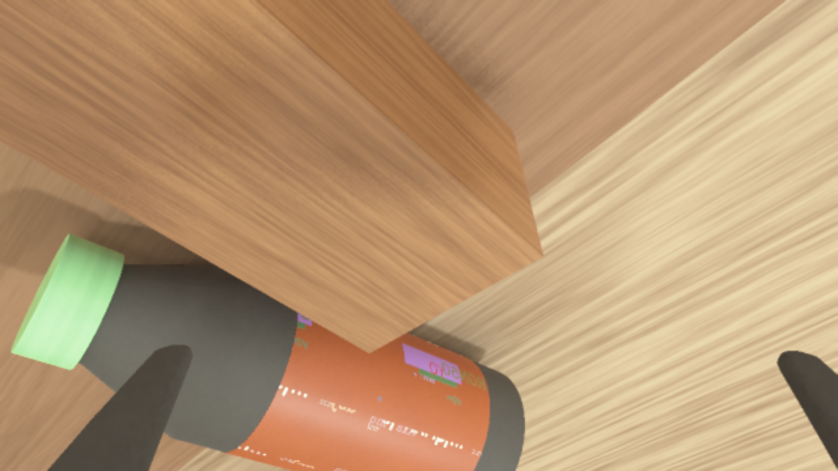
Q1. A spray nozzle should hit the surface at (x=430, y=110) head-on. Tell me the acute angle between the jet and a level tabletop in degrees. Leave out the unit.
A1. 0

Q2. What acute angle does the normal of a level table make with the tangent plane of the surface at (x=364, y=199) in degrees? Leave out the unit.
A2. 90

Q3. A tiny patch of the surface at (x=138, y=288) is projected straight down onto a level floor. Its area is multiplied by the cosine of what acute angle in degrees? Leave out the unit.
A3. 89

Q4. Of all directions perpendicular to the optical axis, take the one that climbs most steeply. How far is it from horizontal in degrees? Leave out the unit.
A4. 46

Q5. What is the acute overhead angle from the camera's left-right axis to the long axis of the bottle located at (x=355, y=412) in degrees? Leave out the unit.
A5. 38

